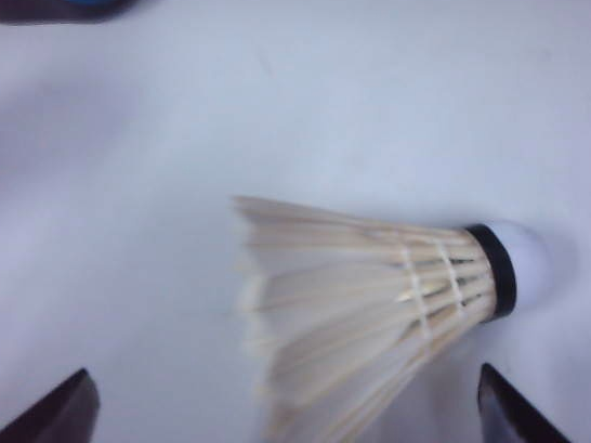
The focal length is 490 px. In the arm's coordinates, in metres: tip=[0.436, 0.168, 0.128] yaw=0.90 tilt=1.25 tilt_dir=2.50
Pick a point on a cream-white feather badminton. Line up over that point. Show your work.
Cream-white feather badminton: at (354, 299)
Going straight down, the gripper lands at: (321, 434)
Error right in the image ≈ 0.009 m
Error up in the image ≈ 0.035 m
Image right, in the arm's axes = (cos(yaw), sin(yaw)) = (cos(0.90), sin(0.90)) = (0.622, 0.783)
Image up, in the arm's axes = (-sin(yaw), cos(yaw)) = (-0.783, 0.622)
Move = error right × image right + error up × image up = 0.009 × (0.622, 0.783) + 0.035 × (-0.783, 0.622) = (-0.022, 0.029) m
New position = tip + move = (0.436, 0.168) + (-0.022, 0.029) = (0.414, 0.197) m
Distance to move = √((-0.022)² + 0.029²) = 0.036 m
Lined up before the move (within 0.02 m)? 0.036 ≥ 0.02, so no
